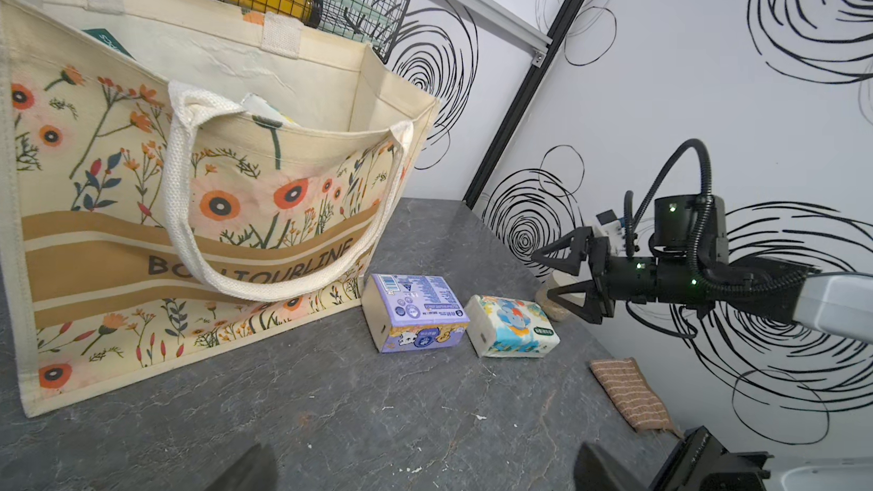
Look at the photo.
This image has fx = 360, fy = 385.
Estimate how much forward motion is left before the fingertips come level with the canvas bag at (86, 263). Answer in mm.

174

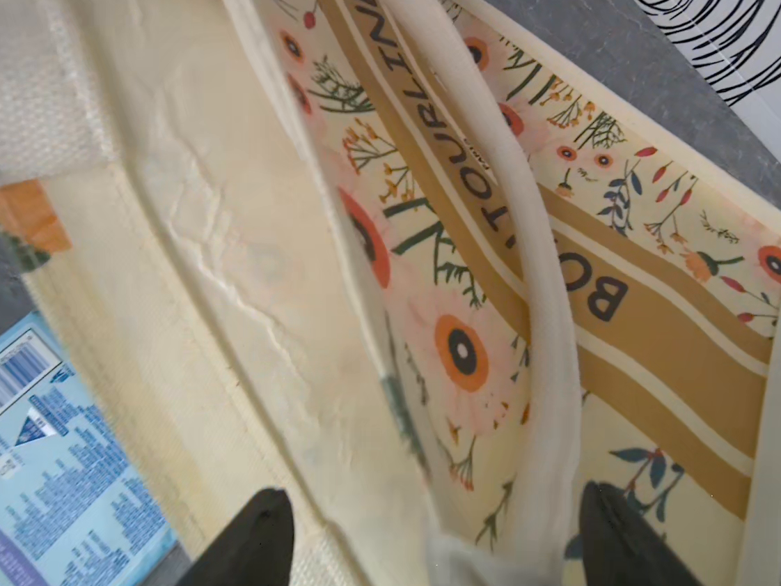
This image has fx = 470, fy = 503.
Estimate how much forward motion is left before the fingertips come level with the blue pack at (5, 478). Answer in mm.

90

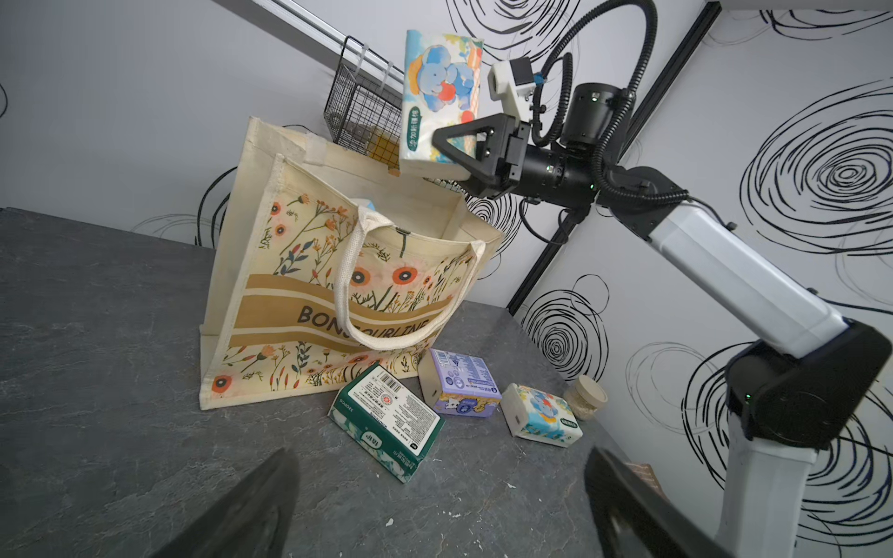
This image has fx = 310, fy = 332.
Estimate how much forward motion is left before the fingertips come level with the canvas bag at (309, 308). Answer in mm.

273

